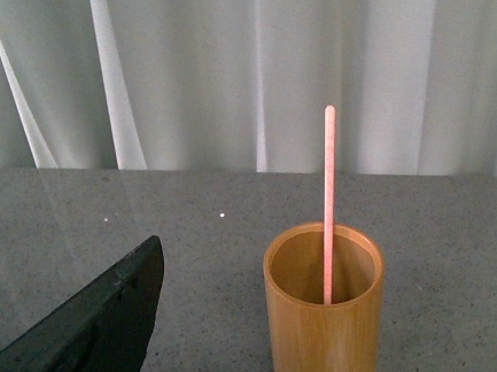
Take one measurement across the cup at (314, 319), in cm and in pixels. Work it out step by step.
Actual span ≈ 7.5 cm
Opposite edges: (269, 319), (379, 319)
Span in pixels = 379 − 269 = 110 px
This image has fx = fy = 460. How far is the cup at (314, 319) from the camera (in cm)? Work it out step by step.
Distance = focal length × actual span ÷ span in pixels = 460 × 7.5 ÷ 110 = 31.4 cm
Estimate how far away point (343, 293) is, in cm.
36.1
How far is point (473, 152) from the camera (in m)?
0.649
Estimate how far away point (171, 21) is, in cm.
55.9
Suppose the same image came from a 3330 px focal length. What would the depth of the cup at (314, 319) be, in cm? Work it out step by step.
Distance = focal length × actual span ÷ span in pixels = 3330 × 7.5 ÷ 110 = 227.0 cm
